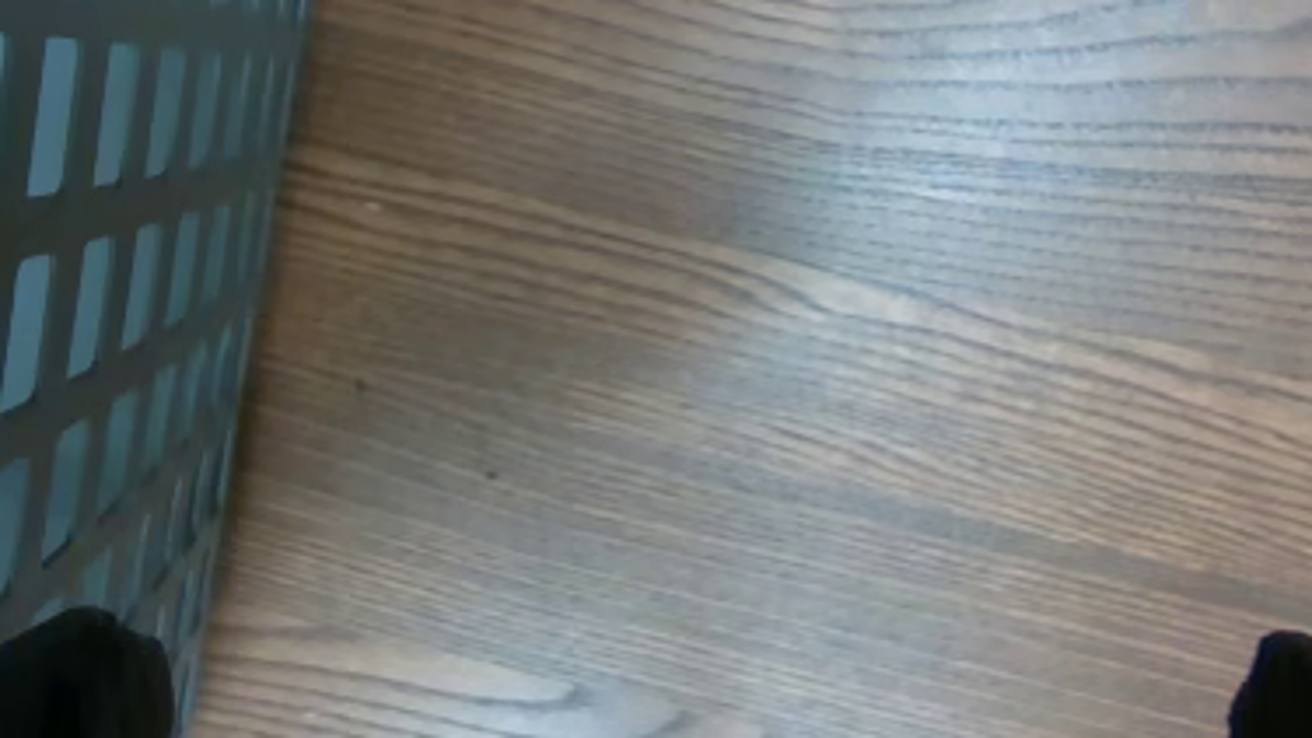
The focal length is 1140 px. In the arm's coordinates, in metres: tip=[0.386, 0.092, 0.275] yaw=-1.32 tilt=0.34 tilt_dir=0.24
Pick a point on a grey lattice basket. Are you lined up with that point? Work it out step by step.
Grey lattice basket: at (43, 12)
Spot straight below the gripper: (684, 281)
Error right in the picture ≈ -0.098 m
Error up in the picture ≈ 0.063 m
Picture right, in the arm's axes = (cos(yaw), sin(yaw)) = (cos(-1.32), sin(-1.32)) = (0.248, -0.969)
Picture up, in the arm's axes = (-sin(yaw), cos(yaw)) = (0.969, 0.248)
Move = error right × picture right + error up × picture up = -0.098 × (0.248, -0.969) + 0.063 × (0.969, 0.248) = (0.037, 0.111) m
Target = tip + move = (0.386, 0.092) + (0.037, 0.111) = (0.423, 0.203) m
Length of the move = √(0.037² + 0.111²) = 0.117 m
Lined up (within 0.02 m)? 0.117 ≥ 0.02, so no
